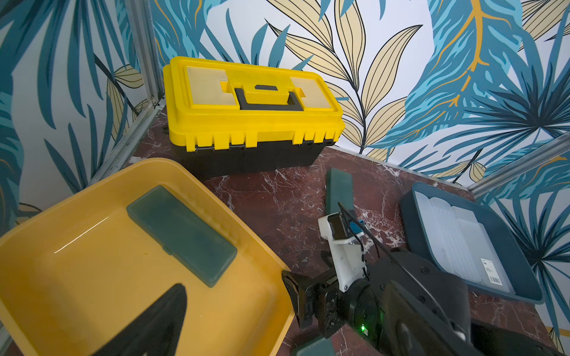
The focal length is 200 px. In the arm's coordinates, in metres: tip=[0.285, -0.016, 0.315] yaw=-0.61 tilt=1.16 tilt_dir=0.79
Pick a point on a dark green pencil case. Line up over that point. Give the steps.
Dark green pencil case: pixel (181, 234)
Where the gripper would land: (217, 326)
Error right in the image ~ -0.087 m
Error up in the image ~ 0.120 m
Image right, in the arm's axes = (cos(yaw), sin(yaw)) = (cos(-0.61), sin(-0.61)) = (0.820, -0.573)
Image up, in the arm's axes = (-sin(yaw), cos(yaw)) = (0.573, 0.820)
Move = error right * image right + error up * image up = -0.087 * (0.820, -0.573) + 0.120 * (0.573, 0.820) = (-0.003, 0.148) m
Target = tip + move = (0.285, -0.016) + (-0.003, 0.148) = (0.282, 0.132) m
Length of the move = sqrt((-0.003)**2 + 0.148**2) = 0.148 m
Lined up already (within 0.02 m)? 0.148 >= 0.02, so no
